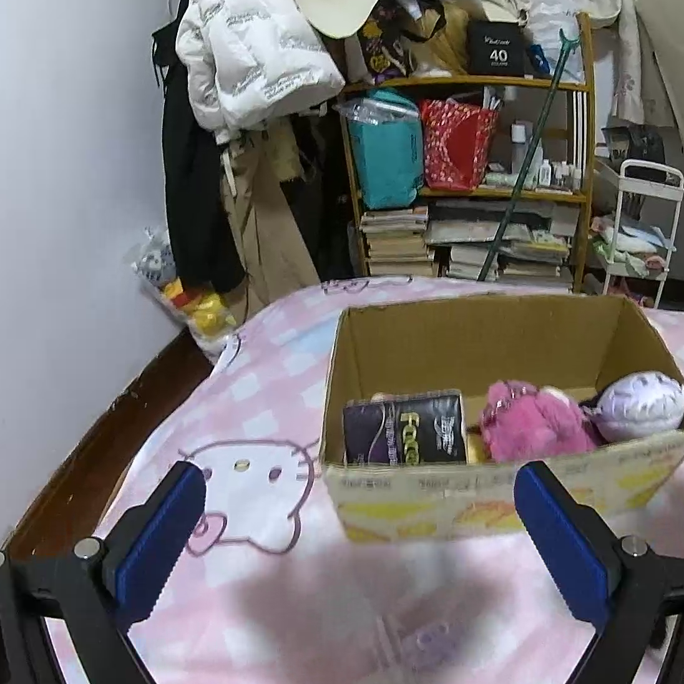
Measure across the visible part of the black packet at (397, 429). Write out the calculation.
True size ≈ 6.3 cm
Edges: (343, 433), (463, 426)
Size in pixels = √((463 − 343)² + (433 − 426)²) = 120 px
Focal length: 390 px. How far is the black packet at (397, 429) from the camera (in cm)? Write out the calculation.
Depth = focal length × true size / size in pixels = 390 × 6.3 / 120 = 20.5 cm
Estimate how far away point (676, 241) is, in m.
1.037
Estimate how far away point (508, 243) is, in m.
1.048
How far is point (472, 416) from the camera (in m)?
0.335
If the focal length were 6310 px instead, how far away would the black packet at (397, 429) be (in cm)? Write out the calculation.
Depth = focal length × true size / size in pixels = 6310 × 6.3 / 120 = 331.3 cm
